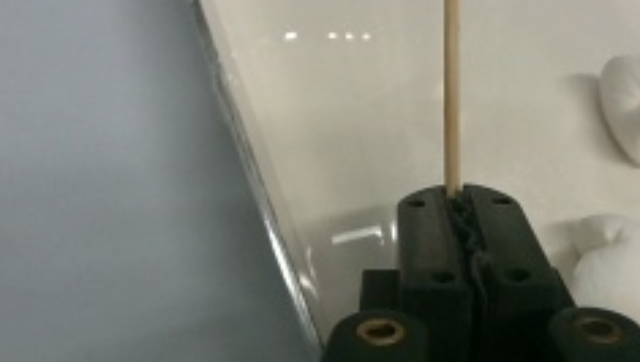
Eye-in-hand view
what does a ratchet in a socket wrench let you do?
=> it lets you keep turning a fastener one way by swinging the handle back and forth, without taking the socket off.
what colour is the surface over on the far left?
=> it's a dull bluish grey.
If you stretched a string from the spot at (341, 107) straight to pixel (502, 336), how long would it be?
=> 7.8 cm
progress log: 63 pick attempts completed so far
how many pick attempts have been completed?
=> 63 pick attempts
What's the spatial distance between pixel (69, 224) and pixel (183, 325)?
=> 2.8 cm
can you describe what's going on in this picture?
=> a dark gripper is reaching in from the bottom, with a thin wooden stick lined up with the gap between its jaws. behind it is a pale, shiny surface with a clear-looking edge, next to a grey area on the left. two rounded white things are partly in view on the right.
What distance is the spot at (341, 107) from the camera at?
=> 13.6 cm
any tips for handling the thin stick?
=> hold it gently but firmly and avoid bending it sideways, since something that thin could snap.
